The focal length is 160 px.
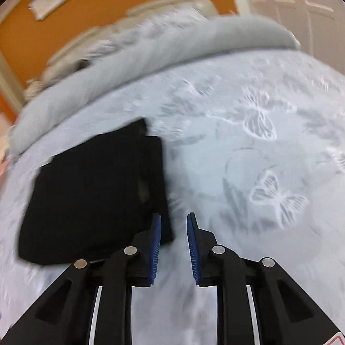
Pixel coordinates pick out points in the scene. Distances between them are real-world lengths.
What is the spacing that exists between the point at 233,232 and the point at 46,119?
38.00 inches

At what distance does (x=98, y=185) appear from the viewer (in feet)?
0.63

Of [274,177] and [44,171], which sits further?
[44,171]

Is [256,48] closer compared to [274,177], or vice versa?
[274,177]

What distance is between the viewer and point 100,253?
0.550 ft

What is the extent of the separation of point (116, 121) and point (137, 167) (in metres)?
0.27

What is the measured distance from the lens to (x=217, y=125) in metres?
0.27

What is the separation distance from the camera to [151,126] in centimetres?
32.7

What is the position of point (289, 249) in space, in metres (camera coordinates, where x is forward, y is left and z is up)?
(0.126, -0.122, -0.079)

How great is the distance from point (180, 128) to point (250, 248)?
22.7cm

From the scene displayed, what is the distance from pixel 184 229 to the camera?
0.18m

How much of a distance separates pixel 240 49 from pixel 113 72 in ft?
1.75

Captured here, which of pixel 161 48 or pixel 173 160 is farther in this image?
pixel 161 48

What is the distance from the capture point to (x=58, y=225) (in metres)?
0.18

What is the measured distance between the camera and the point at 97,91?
0.61m

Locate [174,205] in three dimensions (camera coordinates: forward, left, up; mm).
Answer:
(205, -3, -41)

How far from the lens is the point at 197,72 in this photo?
0.45 metres
